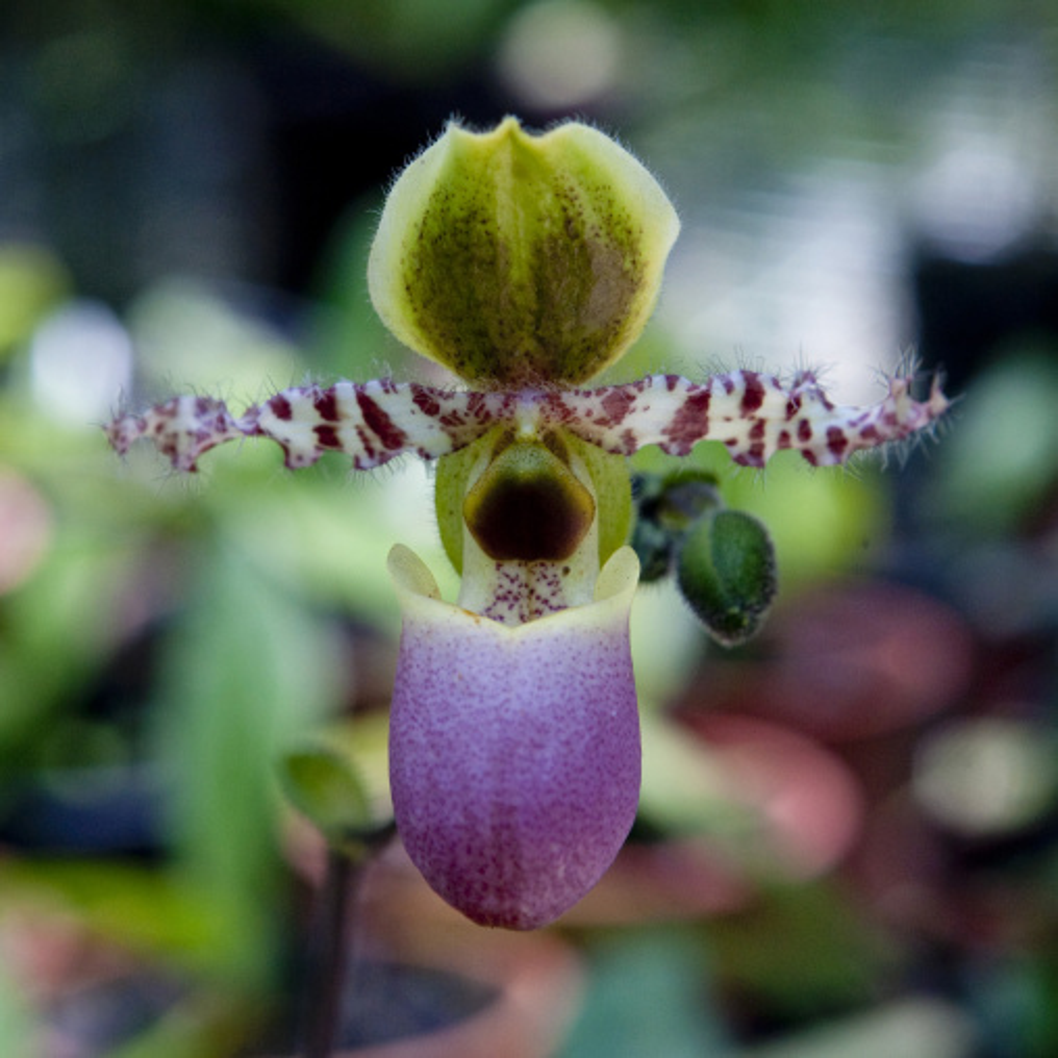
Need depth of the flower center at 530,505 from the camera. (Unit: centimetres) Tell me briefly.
From the lens, the flower center at 530,505 is about 17.4 centimetres away.

